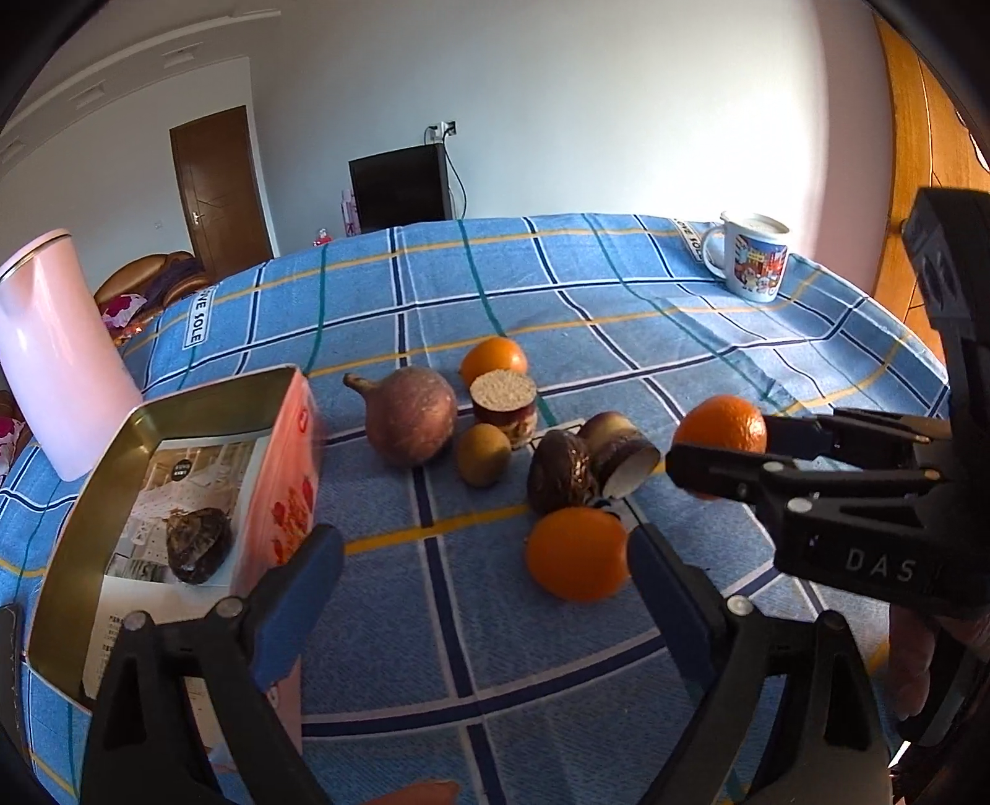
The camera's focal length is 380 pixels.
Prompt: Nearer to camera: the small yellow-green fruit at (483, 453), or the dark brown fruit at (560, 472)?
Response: The dark brown fruit.

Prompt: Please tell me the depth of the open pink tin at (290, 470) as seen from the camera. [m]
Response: Approximately 0.155 m.

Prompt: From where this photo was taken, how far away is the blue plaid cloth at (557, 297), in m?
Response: Approximately 0.345 m.

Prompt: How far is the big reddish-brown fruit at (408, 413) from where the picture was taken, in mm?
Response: Approximately 166 mm.

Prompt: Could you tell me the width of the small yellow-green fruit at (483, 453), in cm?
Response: Approximately 2.6 cm.

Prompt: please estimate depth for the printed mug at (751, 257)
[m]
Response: Approximately 0.323 m.

